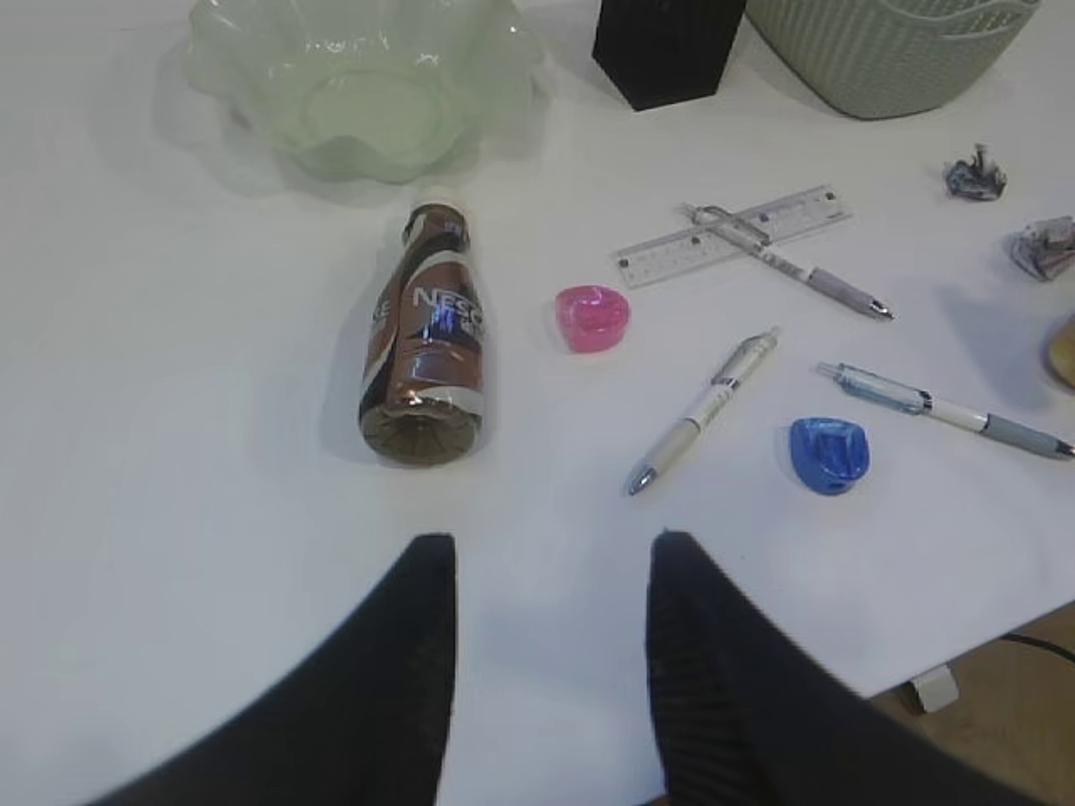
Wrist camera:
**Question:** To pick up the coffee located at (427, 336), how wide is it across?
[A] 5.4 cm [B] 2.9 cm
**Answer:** [A]

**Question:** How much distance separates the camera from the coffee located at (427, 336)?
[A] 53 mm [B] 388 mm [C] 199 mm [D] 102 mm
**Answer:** [B]

